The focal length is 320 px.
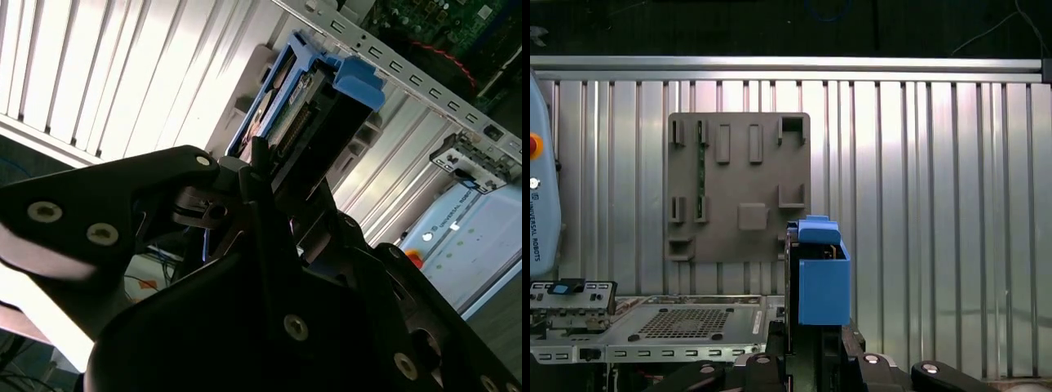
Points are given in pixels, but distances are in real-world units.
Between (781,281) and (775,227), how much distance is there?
8.2 centimetres

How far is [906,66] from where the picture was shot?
19.20 inches

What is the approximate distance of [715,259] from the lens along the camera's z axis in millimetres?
465

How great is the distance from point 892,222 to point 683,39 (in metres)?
1.202

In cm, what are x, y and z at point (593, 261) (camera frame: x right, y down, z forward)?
(-28.9, 8.9, 46.6)

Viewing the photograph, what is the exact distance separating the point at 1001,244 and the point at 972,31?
48.47 inches

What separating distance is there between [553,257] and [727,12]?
120.5cm

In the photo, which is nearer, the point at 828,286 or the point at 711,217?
the point at 828,286

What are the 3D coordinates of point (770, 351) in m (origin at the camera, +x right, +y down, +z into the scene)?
(-0.008, 0.057, 0.122)

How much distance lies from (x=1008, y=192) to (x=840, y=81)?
1.018 ft

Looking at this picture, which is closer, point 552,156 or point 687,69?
point 552,156

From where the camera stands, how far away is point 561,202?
465 millimetres

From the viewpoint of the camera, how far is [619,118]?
470 millimetres

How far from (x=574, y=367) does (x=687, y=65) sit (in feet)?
1.461

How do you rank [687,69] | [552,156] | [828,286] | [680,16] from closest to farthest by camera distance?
1. [828,286]
2. [552,156]
3. [687,69]
4. [680,16]

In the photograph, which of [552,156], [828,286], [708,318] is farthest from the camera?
[552,156]

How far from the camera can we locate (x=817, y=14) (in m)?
1.309

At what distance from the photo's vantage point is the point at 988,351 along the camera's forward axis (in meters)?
0.487

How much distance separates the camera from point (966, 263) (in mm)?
488

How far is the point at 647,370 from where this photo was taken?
0.310m

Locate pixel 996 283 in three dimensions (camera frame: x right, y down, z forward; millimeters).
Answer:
(315, 127, 490)

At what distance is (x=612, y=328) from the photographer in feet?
1.117

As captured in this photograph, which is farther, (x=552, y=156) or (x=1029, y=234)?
(x=1029, y=234)
